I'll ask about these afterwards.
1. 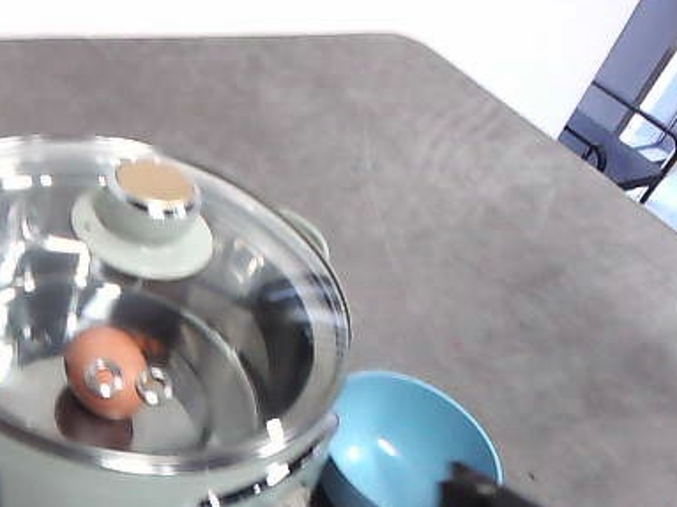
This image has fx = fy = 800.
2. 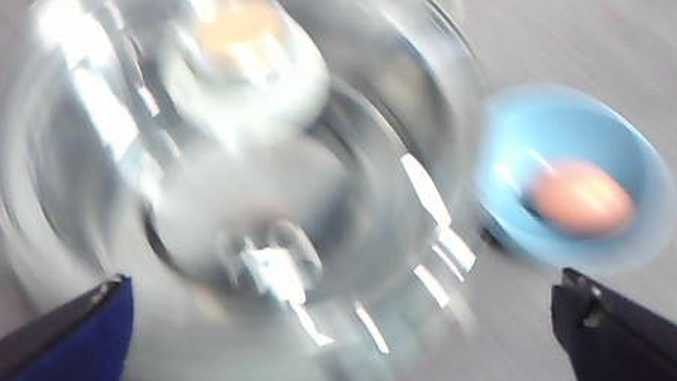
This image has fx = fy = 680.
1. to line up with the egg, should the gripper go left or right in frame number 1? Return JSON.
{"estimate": "left"}
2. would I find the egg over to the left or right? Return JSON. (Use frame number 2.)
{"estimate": "right"}
